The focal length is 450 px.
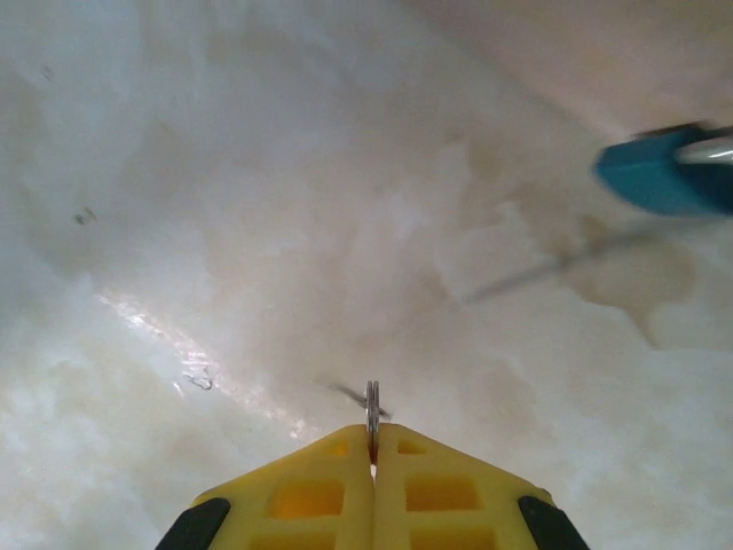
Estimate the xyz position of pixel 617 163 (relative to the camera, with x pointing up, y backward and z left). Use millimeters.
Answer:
(28, -107, -60)

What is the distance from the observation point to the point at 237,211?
4.92 inches

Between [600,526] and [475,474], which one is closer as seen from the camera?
[475,474]

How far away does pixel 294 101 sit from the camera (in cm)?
12.0

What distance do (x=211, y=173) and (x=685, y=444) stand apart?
16.2cm

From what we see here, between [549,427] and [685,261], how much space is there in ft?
0.204

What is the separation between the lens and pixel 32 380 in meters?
0.133

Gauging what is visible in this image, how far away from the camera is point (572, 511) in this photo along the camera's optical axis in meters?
0.141

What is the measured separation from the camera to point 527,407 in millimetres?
135

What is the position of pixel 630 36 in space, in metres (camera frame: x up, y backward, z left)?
(0.064, -0.118, -0.070)

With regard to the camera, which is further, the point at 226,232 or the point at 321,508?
the point at 226,232

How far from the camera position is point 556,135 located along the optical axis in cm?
12.2

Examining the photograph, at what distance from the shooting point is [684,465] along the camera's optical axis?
138 millimetres

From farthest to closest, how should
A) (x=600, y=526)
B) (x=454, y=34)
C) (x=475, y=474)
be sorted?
1. (x=600, y=526)
2. (x=454, y=34)
3. (x=475, y=474)

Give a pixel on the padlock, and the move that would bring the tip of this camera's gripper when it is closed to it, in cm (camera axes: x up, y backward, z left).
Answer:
(670,171), offset (5.7, 0.3, -6.1)

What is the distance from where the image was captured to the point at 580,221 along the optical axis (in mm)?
126

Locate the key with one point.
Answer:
(372, 403)

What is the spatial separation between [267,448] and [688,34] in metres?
0.165

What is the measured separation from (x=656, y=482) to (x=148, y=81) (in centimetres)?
19.0
